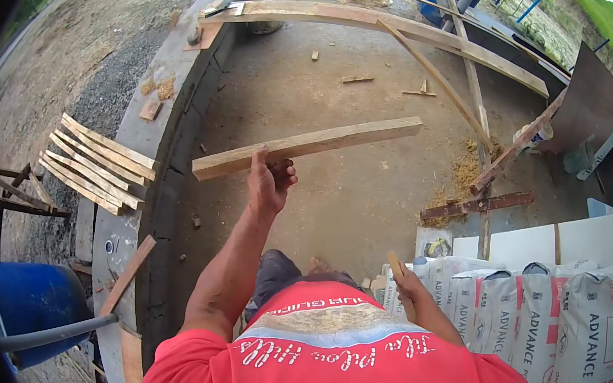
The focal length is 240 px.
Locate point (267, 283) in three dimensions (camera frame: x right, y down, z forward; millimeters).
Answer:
(-111, 250, 624)

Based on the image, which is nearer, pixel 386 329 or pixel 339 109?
pixel 386 329

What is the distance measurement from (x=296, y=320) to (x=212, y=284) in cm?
13.8

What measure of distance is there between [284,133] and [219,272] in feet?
4.16

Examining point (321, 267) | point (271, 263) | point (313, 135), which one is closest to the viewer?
point (313, 135)

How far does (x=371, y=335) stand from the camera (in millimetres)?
249

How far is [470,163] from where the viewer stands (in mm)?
1418

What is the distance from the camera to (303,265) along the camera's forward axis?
4.304 ft

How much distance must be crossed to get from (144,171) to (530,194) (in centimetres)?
162.4

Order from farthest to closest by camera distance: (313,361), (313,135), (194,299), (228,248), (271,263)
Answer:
(271,263)
(313,135)
(228,248)
(194,299)
(313,361)

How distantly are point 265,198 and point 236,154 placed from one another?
10.0cm

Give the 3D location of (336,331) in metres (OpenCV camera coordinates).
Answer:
(0.034, 0.180, 0.273)

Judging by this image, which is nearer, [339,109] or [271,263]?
[271,263]

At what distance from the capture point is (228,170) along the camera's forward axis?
43.5cm

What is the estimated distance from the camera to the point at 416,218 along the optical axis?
134.3cm

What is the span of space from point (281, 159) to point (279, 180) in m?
0.04

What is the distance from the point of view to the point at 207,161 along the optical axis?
418 mm

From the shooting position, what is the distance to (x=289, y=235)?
53.21 inches

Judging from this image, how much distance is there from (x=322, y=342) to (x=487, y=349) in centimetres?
50.2

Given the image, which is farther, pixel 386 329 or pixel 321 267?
pixel 321 267

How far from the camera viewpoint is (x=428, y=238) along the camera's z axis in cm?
121.2

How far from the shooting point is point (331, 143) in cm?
45.4

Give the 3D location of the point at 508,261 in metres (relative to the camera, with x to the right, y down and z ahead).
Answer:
(0.863, 0.306, 0.743)
